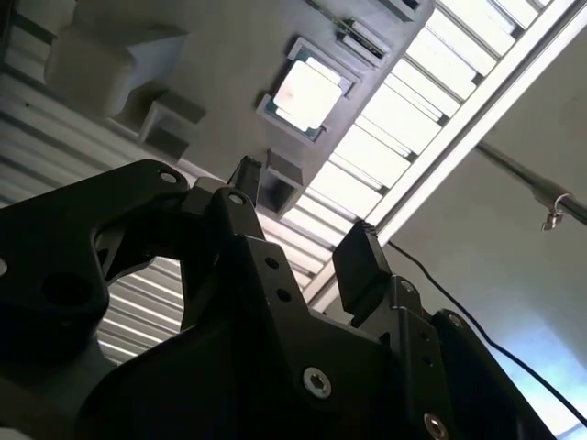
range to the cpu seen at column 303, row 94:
0.275 m
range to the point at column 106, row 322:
0.415 m
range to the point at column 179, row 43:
0.256 m
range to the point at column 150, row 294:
0.398 m
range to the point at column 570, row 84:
1.107 m
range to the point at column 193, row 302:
0.097 m
